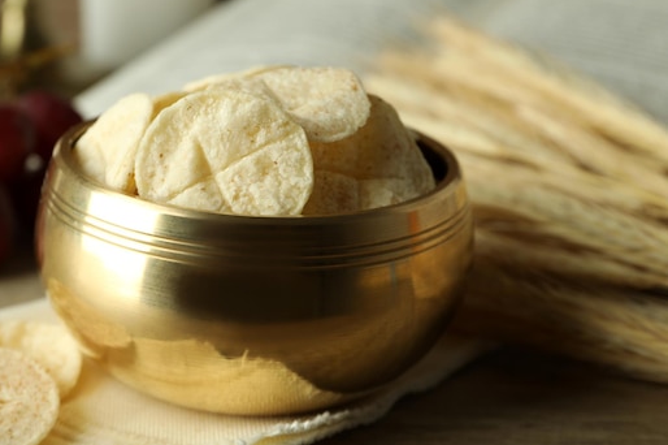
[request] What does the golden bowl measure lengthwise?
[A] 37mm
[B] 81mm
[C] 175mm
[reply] B
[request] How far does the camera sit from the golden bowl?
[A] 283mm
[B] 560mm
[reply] A
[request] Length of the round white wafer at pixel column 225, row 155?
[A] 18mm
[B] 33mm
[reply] B
